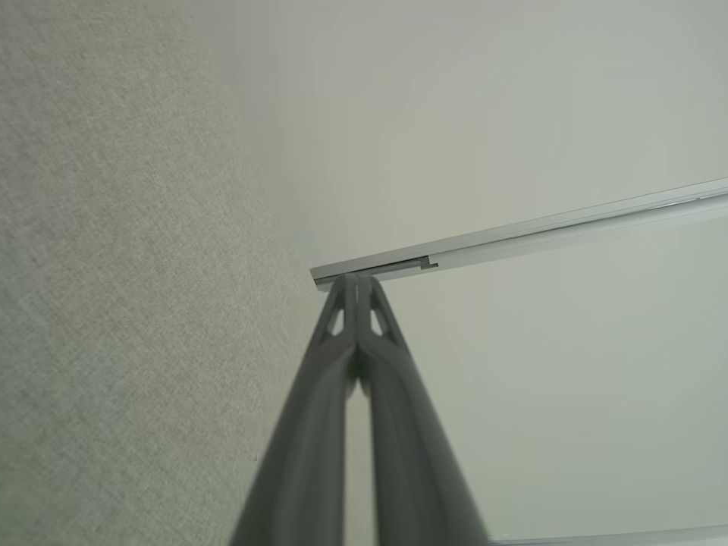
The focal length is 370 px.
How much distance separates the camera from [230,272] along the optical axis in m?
0.274

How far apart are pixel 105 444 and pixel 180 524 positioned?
63 millimetres

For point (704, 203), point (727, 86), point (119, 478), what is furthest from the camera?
point (704, 203)

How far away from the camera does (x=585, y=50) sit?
554 mm

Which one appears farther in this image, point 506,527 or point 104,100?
point 506,527

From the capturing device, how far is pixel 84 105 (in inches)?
7.24

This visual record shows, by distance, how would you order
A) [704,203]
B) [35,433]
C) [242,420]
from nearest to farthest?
[35,433]
[242,420]
[704,203]

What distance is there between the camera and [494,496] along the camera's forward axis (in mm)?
1097

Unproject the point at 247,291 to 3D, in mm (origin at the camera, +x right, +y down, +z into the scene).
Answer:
(-91, 14, 294)

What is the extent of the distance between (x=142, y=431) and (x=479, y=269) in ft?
2.230

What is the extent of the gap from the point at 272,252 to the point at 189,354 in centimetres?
15.4

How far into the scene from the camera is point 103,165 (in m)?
0.188

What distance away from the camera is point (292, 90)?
62.6cm

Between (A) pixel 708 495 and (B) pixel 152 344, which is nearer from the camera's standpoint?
(B) pixel 152 344

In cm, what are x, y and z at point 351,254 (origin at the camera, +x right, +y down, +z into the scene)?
(-2.5, -4.0, 77.0)

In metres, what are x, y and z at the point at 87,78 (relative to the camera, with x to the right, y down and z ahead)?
(-0.146, -0.103, 0.189)

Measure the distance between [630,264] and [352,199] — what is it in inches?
21.94

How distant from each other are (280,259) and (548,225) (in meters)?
0.553

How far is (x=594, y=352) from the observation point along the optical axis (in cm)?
82.0

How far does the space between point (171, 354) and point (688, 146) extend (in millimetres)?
804

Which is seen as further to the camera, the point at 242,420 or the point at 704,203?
the point at 704,203

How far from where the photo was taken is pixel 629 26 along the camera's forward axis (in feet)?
1.739

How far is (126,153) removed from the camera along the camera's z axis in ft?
0.669
